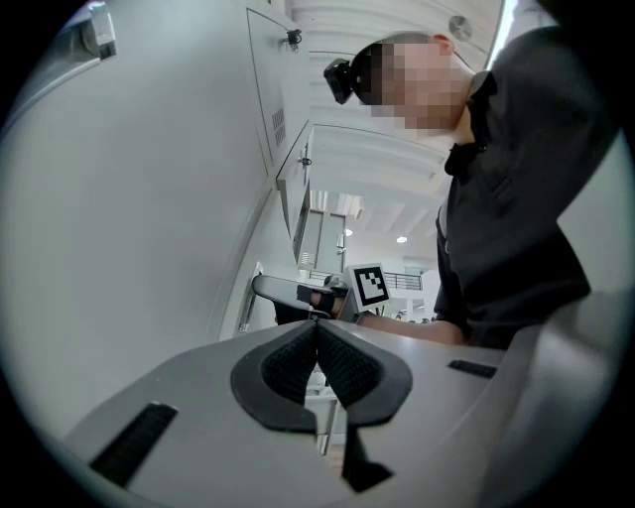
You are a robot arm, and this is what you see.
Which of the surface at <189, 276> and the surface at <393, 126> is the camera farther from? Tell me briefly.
the surface at <393, 126>
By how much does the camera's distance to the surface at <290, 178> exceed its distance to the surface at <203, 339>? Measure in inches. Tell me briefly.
The surface at <290, 178> is 8.3 inches farther back.
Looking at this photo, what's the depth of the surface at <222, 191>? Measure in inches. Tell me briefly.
Depth: 5.6 inches.
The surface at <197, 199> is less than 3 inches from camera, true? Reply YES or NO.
NO
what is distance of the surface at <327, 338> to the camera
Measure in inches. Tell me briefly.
3.7 inches from the camera.
